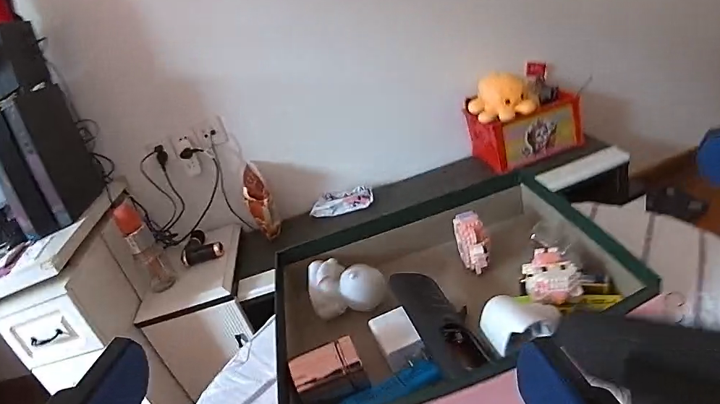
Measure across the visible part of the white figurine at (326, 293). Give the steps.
True size ~ 5.7 cm
Endpoints: (324, 260), (329, 319)
Size in pixels = sqrt((329 - 324)**2 + (319 - 260)**2) = 59 px
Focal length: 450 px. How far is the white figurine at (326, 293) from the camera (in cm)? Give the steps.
Distance = focal length * true size / size in pixels = 450 * 5.7 / 59 = 43.5 cm
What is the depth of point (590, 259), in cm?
34.1
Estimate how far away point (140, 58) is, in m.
1.207
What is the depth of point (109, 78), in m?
1.217
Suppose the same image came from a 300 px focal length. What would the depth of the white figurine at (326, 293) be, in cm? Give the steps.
Distance = focal length * true size / size in pixels = 300 * 5.7 / 59 = 29.0 cm
